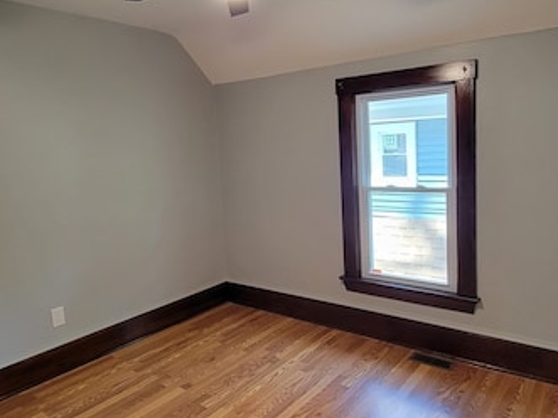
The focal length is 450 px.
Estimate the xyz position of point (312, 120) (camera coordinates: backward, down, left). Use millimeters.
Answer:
(-3391, -674, -262)

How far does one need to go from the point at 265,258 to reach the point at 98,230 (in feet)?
4.43

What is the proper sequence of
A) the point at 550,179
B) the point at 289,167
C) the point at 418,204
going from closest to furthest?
the point at 550,179 < the point at 418,204 < the point at 289,167

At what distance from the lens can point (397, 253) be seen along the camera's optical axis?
127 inches

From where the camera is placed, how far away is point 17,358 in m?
2.81

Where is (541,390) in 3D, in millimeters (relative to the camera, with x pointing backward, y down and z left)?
(-2478, 999, -1458)

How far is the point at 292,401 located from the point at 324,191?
1.52m

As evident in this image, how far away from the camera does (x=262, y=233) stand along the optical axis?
3.86 metres

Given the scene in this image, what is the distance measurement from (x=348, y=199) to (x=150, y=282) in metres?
1.63

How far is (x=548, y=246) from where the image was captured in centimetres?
250

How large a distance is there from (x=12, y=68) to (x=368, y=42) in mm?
2172

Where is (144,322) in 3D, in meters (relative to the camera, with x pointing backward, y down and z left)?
(-3.47, 0.85, 1.00)

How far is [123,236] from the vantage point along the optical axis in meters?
3.34

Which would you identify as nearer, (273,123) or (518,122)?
(518,122)

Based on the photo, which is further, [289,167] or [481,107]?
[289,167]

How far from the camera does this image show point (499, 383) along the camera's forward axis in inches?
101

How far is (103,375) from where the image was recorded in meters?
2.96

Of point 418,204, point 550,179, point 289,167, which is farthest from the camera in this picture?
point 289,167

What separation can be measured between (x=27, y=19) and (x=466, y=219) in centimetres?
293

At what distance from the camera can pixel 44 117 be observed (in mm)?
2863

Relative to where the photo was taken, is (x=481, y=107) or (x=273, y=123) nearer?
(x=481, y=107)

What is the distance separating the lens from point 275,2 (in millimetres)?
2724

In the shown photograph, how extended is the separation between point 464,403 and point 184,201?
2.49 m
